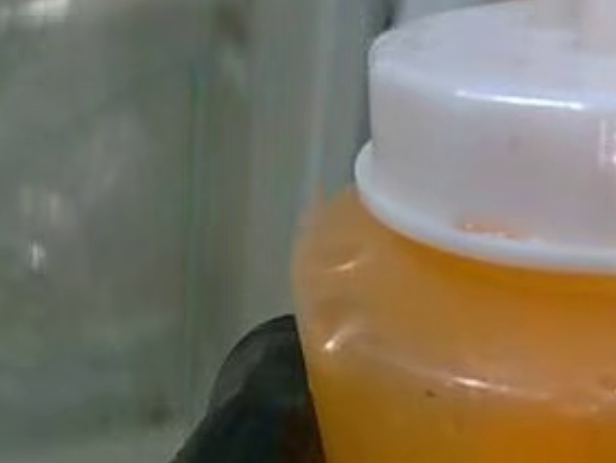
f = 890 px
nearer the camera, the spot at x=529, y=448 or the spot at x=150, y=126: The spot at x=529, y=448.
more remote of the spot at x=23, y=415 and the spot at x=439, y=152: The spot at x=23, y=415.
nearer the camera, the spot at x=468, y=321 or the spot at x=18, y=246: The spot at x=468, y=321.
